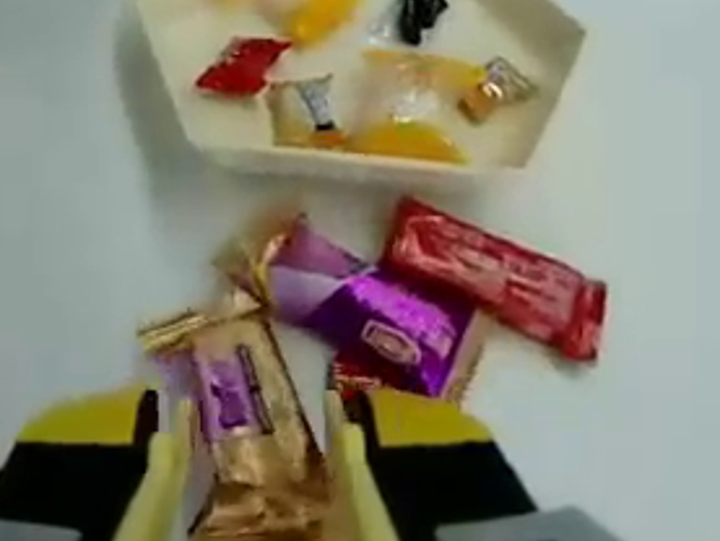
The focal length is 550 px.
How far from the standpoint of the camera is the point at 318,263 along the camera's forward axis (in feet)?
0.548

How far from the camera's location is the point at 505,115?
235 millimetres

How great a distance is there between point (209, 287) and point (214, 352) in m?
0.040

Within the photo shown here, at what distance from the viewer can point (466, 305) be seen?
176mm

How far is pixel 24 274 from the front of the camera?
17.4cm

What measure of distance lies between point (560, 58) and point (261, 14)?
154 mm

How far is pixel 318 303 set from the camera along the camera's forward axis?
0.530 ft

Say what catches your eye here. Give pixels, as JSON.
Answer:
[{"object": "cream hexagonal tray", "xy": [562, 66]}]

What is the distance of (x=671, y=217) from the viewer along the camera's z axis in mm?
227

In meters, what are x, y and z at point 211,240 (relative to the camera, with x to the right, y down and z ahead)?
(-0.053, -0.010, 0.193)

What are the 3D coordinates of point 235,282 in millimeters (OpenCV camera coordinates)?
(-40, 4, 175)

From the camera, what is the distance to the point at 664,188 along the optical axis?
0.771 ft

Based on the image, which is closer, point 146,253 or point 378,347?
point 378,347

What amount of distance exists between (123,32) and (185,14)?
0.040 meters

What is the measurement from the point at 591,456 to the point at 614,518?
0.081ft

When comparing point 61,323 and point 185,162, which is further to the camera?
point 185,162

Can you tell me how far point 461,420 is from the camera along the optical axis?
9.9 centimetres

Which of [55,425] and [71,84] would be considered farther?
[71,84]
